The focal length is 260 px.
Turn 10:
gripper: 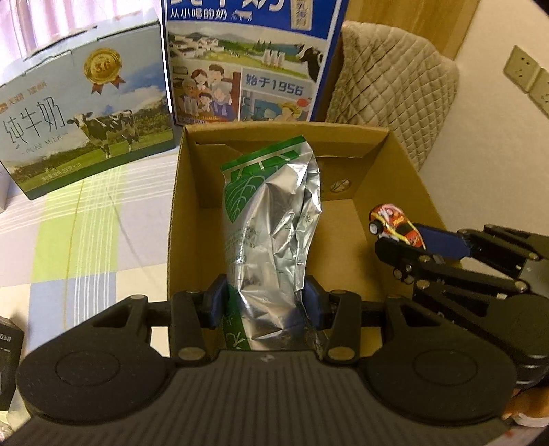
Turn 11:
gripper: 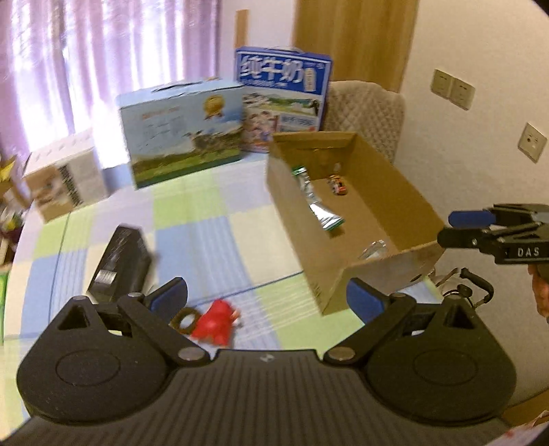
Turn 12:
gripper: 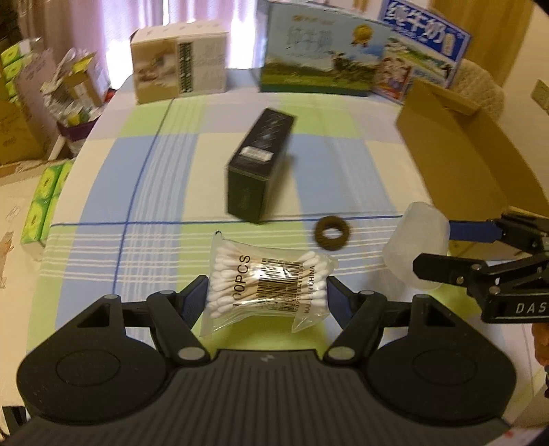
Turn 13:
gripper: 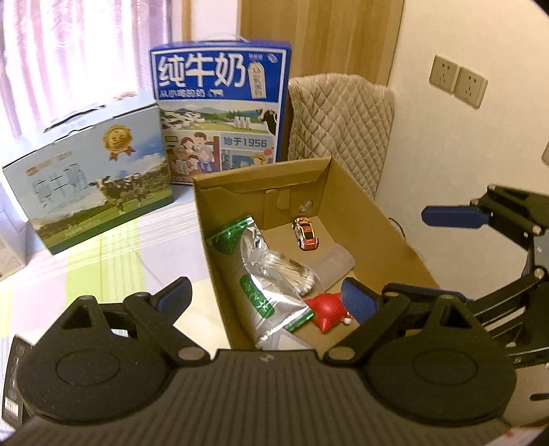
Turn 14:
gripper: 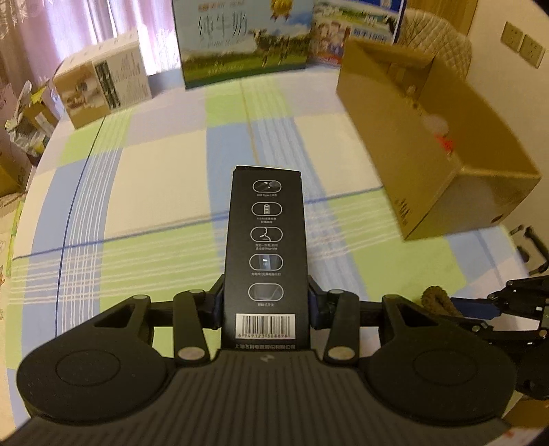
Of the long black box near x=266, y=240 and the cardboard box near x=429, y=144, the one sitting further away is the cardboard box.
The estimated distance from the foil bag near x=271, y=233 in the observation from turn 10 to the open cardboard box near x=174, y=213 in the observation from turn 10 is 0.070 m.
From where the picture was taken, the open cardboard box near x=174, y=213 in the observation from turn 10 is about 0.167 m away.
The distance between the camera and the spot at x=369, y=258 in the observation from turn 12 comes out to 0.296 m.
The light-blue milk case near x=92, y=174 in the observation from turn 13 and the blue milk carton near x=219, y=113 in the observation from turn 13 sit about 0.229 m from each other.
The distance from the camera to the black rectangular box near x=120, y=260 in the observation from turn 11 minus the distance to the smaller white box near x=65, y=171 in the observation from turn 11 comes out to -0.093 m.
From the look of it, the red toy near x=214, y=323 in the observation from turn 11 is 0.305 m from the camera.
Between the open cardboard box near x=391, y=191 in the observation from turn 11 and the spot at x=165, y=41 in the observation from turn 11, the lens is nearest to the open cardboard box near x=391, y=191 in the observation from turn 11.
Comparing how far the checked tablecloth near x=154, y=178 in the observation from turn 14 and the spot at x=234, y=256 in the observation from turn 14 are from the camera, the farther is the checked tablecloth near x=154, y=178 in the observation from turn 14.
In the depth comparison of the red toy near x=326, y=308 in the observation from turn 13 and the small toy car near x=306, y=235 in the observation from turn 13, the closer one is the red toy.
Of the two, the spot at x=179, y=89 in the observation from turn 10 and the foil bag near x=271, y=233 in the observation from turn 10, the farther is the spot at x=179, y=89 in the observation from turn 10.
